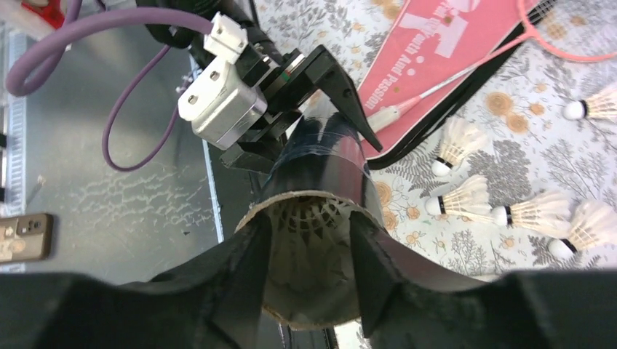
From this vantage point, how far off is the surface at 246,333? Approx. 9.8 cm
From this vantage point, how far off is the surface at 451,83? Approx. 48.4 cm
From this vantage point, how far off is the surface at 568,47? Approx. 49.5 cm
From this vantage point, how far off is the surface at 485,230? Approx. 44.6 cm
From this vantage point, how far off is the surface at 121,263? Approx. 49.7 cm
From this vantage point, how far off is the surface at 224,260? Approx. 8.6 cm
